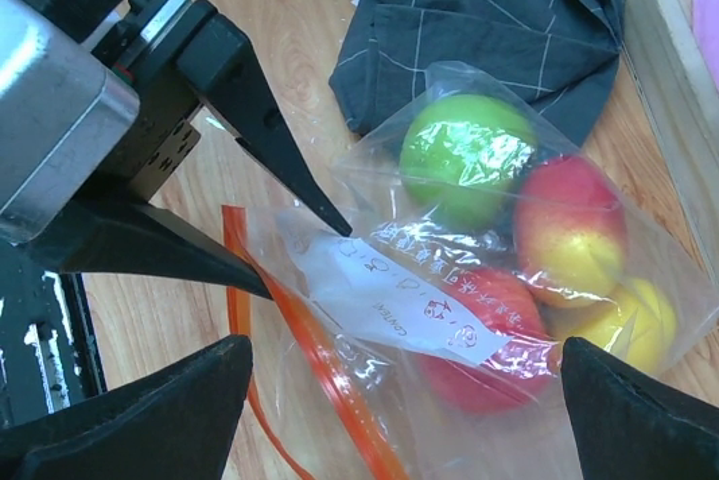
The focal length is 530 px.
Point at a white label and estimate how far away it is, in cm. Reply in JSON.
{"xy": [381, 305], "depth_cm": 24.5}
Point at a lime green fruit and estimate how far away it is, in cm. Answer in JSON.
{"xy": [467, 140], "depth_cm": 27.9}
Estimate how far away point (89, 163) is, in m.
0.108
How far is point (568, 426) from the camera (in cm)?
32.4
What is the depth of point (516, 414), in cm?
31.8
